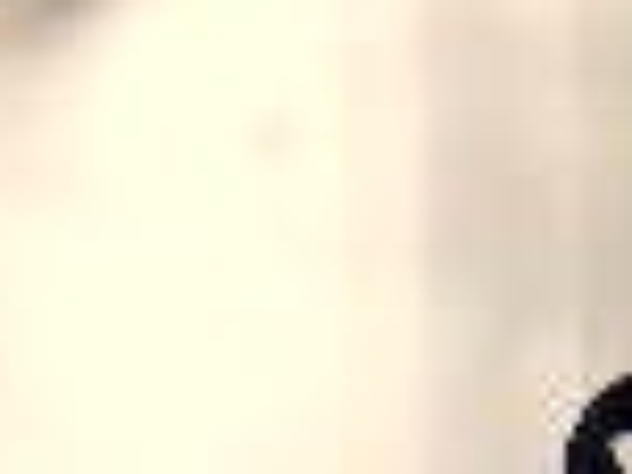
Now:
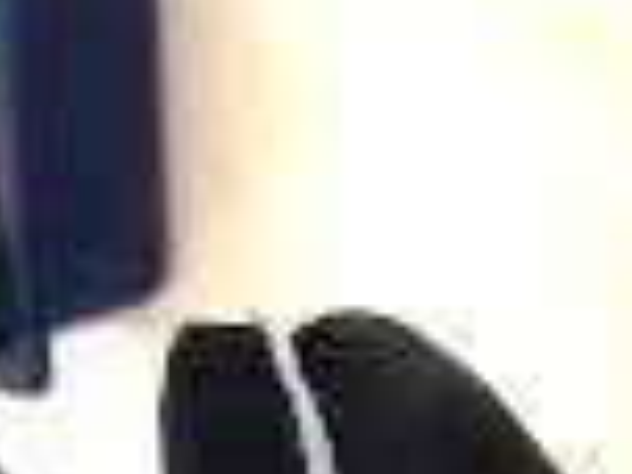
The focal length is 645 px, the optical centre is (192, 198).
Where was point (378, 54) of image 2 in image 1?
out of view
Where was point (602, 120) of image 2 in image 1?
[237, 470]
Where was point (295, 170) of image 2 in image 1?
out of view
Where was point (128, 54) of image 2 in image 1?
out of view
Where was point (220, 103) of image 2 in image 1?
out of view
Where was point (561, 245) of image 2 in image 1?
out of view
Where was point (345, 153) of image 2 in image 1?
out of view
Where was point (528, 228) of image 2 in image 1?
out of view
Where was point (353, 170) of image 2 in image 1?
out of view
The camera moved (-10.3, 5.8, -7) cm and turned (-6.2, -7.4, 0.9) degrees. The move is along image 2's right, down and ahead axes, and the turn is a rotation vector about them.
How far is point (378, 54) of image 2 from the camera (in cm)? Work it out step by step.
In image 1: out of view, so can't triangulate
Estimated depth ≈ 21.8 cm
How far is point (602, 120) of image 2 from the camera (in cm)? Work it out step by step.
In image 1: (237, 470)
Lens distortion: too large to triangulate
Estimated depth ≈ 17.6 cm
